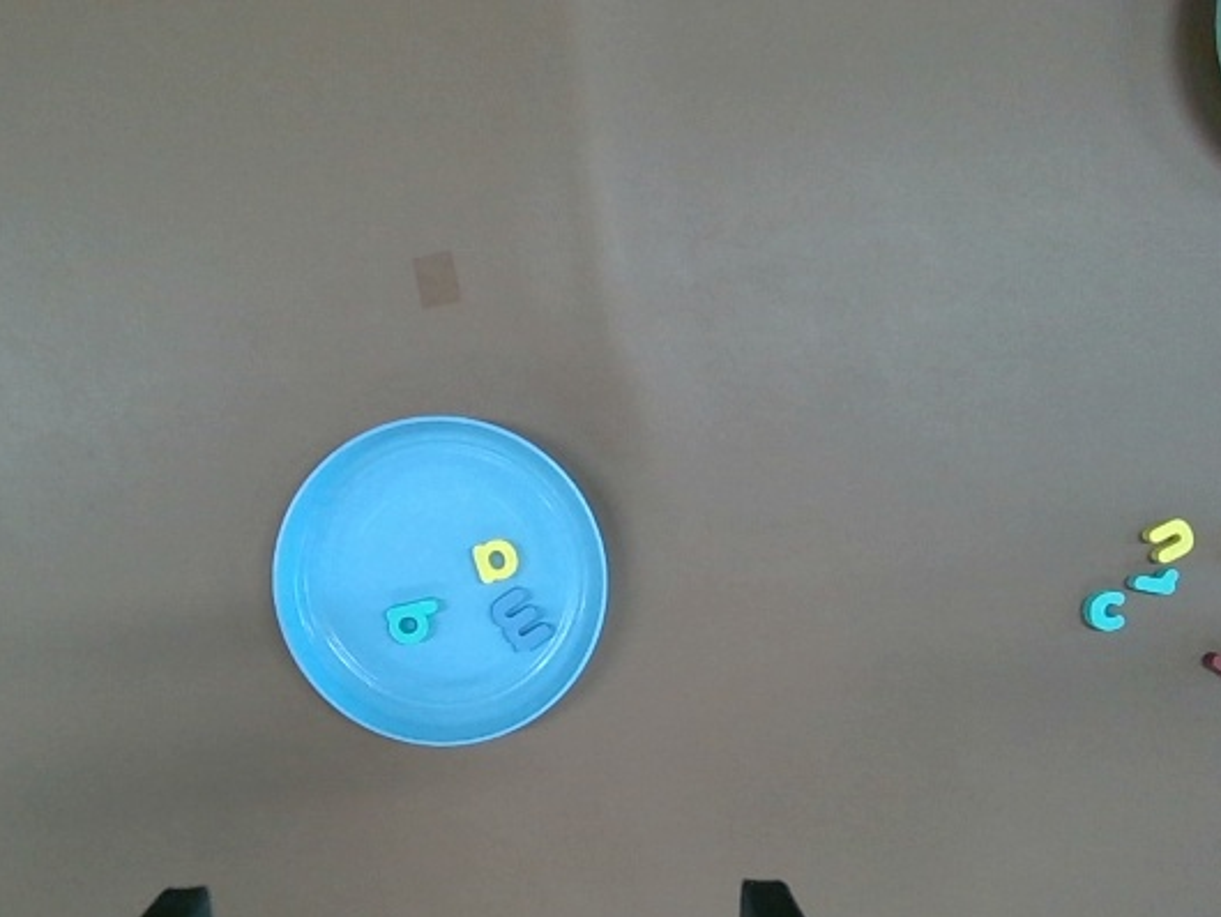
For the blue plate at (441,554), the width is 0.197 metres.
